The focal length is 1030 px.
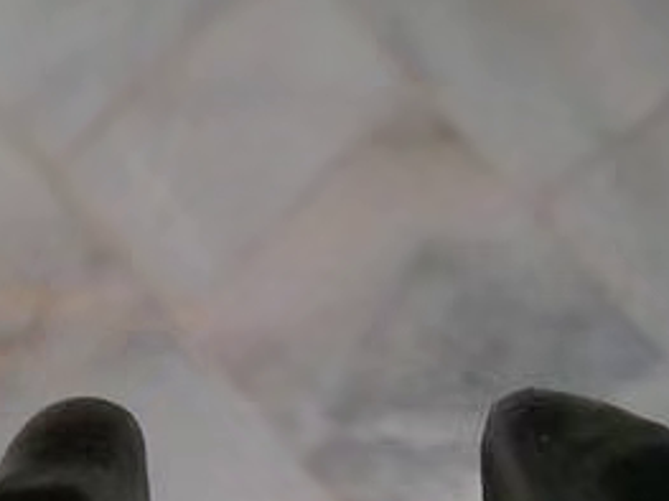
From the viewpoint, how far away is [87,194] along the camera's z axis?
29.67 inches

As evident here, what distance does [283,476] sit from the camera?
69.5 centimetres

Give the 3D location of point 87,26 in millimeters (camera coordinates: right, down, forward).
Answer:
(-195, -175, 814)

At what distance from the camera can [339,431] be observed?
0.713 meters

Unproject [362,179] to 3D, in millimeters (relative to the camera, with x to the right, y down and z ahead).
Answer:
(19, -52, 800)

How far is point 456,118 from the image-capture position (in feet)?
2.754

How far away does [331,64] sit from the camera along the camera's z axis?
0.836 m

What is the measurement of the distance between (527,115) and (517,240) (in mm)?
109

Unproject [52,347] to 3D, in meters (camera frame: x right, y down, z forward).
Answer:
(-0.198, 0.067, 0.703)

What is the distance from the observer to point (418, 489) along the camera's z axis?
706 millimetres

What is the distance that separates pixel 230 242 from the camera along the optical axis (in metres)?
0.755

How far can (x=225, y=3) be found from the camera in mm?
840

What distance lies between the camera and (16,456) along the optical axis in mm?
88

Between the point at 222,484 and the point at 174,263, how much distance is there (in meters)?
0.165

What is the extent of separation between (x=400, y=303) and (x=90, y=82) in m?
0.292

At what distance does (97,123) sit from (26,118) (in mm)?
54

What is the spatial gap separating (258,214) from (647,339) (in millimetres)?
307

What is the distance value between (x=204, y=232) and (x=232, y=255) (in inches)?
1.07
